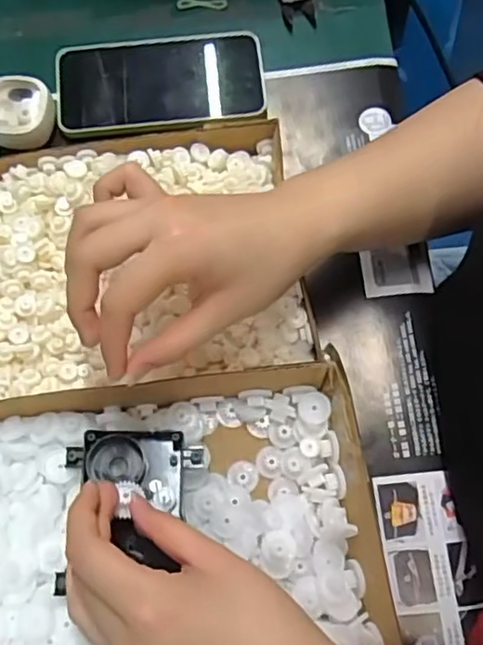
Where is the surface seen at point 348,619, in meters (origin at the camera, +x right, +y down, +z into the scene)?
(0.062, 0.171, 0.350)

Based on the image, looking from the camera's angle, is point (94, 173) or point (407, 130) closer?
point (407, 130)

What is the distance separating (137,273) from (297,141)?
22.7cm

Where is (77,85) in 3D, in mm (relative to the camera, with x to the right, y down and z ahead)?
(-127, -183, 478)

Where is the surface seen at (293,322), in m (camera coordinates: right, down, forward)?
(0.033, 0.000, 0.394)

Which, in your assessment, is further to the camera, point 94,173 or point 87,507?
point 94,173

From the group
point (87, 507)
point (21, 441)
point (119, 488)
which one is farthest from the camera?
point (21, 441)

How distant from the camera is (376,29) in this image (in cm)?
49.9

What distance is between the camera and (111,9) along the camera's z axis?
1.645ft

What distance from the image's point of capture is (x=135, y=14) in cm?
50.5

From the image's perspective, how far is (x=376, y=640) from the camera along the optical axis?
33.9 centimetres

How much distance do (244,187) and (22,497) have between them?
0.243 meters

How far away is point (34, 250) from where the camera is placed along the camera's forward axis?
1.305ft

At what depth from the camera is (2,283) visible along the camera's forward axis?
1.294ft

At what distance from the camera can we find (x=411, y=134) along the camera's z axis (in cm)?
37.6

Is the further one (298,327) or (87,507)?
(298,327)

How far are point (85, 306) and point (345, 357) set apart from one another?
18.9cm

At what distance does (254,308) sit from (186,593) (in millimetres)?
146

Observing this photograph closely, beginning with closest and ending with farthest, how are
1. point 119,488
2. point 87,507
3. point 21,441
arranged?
point 87,507 < point 119,488 < point 21,441

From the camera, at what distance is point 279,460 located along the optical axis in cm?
39.3

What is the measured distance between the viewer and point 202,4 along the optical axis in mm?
508

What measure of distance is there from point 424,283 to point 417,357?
5.5 centimetres

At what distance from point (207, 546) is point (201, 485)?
0.278ft
